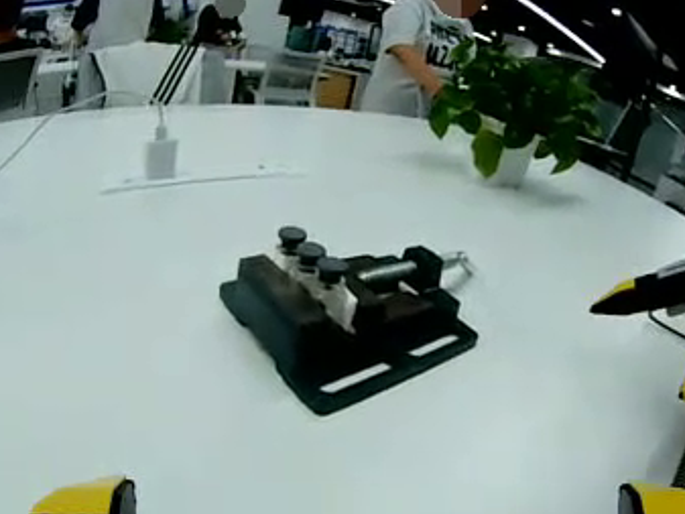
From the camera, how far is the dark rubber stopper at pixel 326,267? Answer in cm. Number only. 24.7
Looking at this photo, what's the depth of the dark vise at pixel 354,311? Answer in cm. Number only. 24.8
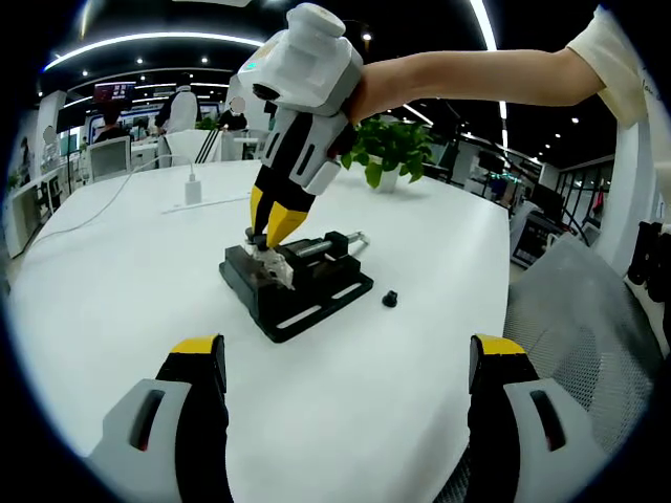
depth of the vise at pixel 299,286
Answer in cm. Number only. 21.0
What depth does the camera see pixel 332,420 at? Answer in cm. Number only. 12.1
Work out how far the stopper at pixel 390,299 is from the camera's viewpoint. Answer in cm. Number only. 24.7
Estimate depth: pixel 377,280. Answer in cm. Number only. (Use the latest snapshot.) 29.3
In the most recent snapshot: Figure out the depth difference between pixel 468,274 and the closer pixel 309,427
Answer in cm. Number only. 24.0
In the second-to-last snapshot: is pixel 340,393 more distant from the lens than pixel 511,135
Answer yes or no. no
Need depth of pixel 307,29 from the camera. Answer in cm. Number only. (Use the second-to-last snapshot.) 388.7
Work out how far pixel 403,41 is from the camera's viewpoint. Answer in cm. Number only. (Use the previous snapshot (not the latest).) 165.7
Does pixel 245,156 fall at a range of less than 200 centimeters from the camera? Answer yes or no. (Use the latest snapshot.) no
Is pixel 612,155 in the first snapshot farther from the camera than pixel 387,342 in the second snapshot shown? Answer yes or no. yes
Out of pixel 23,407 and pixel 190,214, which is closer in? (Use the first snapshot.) pixel 23,407
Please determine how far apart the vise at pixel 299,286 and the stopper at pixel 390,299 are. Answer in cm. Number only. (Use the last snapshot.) 10.6
